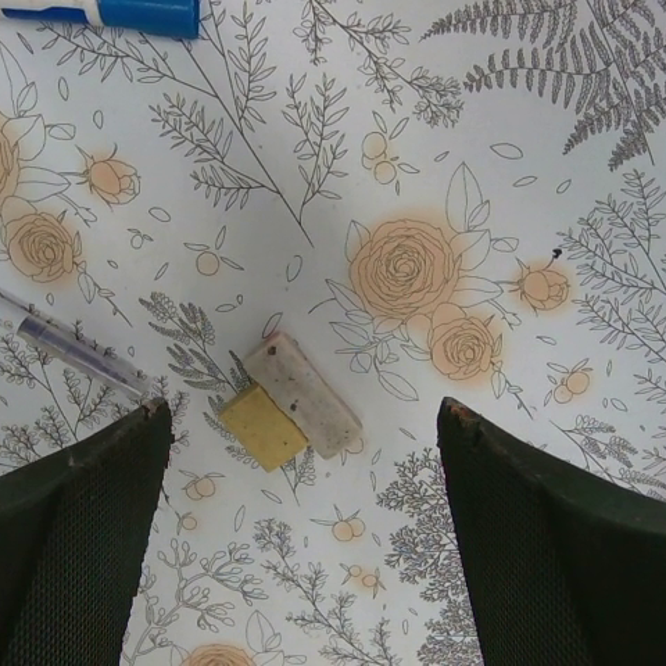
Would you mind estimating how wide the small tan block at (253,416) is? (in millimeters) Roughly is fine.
About 21 mm
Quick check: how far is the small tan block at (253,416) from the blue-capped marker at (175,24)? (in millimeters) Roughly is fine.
About 143 mm
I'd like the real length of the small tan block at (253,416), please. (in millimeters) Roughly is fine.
About 33 mm
